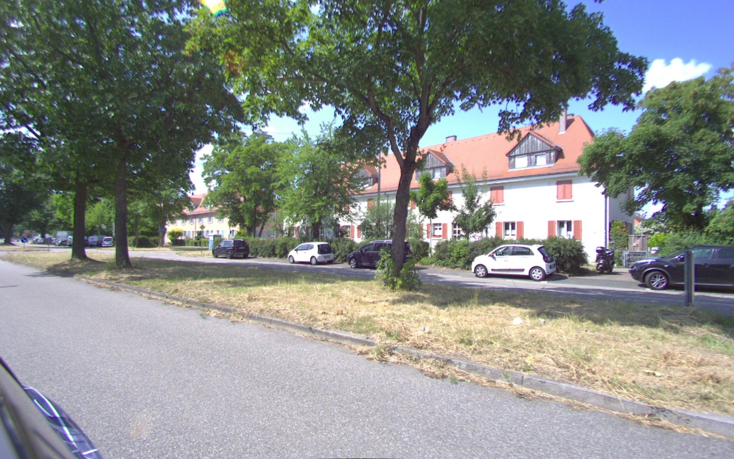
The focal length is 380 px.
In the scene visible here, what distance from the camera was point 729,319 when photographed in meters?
6.18

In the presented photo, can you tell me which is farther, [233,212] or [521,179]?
[233,212]

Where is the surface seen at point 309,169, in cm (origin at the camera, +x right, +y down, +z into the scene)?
(-410, -446, 2995)

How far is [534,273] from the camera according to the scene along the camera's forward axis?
1640cm

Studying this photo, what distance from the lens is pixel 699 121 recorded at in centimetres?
1643

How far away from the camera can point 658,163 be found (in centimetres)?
1568

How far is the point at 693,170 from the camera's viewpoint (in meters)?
15.5

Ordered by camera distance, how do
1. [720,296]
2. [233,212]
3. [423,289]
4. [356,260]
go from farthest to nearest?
[233,212] > [356,260] > [720,296] > [423,289]

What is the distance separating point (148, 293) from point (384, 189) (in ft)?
104

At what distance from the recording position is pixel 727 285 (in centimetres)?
1233

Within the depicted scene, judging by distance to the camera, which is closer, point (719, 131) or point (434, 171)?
point (719, 131)

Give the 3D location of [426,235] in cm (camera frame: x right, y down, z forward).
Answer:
(451, 46, 2633)

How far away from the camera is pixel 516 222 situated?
29.8 meters

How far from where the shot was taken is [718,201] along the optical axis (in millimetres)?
14545

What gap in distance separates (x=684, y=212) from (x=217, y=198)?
38238 mm

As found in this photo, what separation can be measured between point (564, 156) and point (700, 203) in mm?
14253

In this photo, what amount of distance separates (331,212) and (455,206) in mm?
10218

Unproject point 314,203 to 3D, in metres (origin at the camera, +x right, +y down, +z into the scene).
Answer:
(-3.39, -1.77, 27.85)

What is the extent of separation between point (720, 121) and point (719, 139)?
0.85m

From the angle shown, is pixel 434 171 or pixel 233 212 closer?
pixel 434 171

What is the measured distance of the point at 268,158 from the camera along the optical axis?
38.1 metres

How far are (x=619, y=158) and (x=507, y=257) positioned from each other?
21.1 ft

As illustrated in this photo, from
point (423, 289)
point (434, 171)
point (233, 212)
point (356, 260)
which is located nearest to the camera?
point (423, 289)
